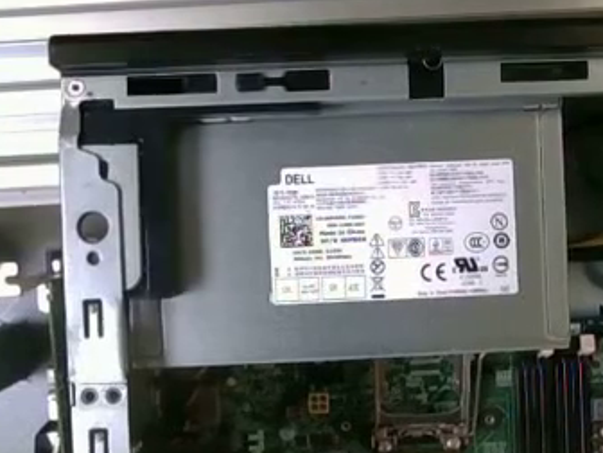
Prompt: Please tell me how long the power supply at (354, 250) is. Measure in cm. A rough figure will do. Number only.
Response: 12

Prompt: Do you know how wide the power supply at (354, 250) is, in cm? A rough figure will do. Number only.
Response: 8

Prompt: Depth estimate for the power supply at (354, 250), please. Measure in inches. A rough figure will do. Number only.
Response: 9

